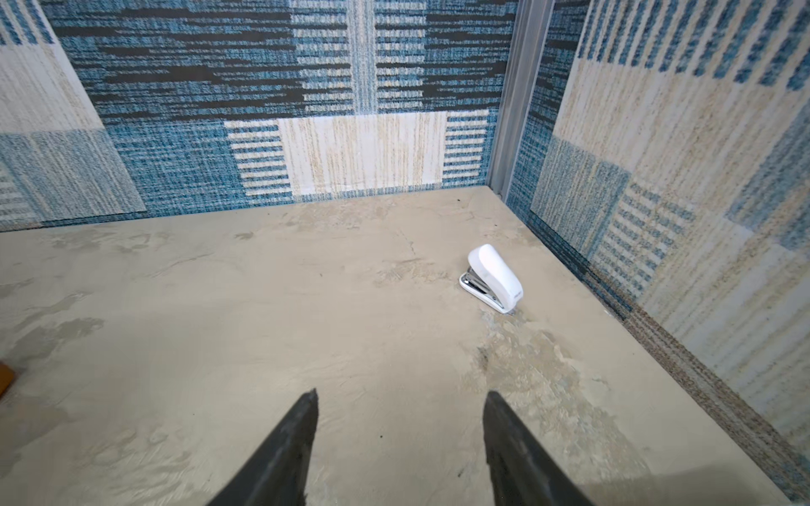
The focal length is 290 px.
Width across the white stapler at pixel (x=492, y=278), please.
I'd put it at 5.8 cm.

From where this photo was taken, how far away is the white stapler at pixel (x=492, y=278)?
It's 26.5 cm away.

